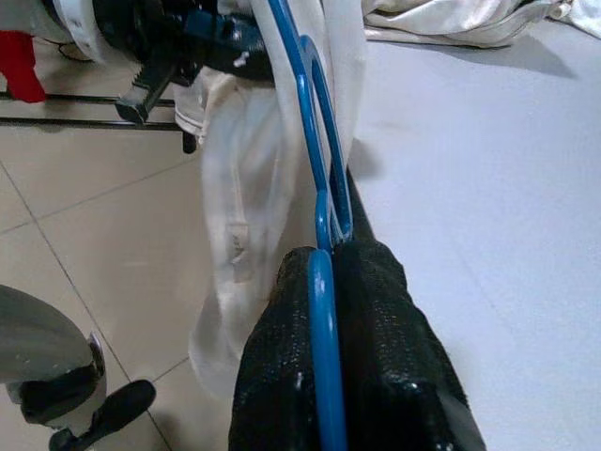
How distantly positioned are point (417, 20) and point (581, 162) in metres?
0.19

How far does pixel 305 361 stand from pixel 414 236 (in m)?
0.15

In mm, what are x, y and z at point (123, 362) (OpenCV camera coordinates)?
(-384, 308, 830)

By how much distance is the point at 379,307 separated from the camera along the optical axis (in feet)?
0.21

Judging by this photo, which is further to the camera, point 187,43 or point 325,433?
point 187,43

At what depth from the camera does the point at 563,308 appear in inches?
7.23

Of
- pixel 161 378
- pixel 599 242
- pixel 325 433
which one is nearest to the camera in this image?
pixel 325 433

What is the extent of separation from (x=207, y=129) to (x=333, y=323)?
0.18m

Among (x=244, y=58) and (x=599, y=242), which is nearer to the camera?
(x=244, y=58)

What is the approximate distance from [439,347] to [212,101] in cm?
20.0

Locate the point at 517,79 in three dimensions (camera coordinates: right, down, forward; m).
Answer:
(0.207, -0.134, 0.360)

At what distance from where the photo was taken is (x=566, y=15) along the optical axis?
0.51m

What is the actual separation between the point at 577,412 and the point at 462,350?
47 mm

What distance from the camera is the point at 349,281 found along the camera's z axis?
0.240ft

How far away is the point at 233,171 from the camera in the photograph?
0.20m

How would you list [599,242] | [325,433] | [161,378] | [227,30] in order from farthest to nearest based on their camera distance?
[161,378] → [599,242] → [227,30] → [325,433]

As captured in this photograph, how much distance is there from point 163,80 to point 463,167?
0.606 ft

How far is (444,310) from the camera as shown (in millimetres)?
169

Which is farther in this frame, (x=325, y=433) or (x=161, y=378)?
(x=161, y=378)

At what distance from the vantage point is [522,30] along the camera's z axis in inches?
14.99

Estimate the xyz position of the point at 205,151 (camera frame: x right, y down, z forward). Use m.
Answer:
(-0.052, -0.038, 0.210)

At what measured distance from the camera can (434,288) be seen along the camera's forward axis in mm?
176

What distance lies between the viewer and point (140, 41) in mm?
170
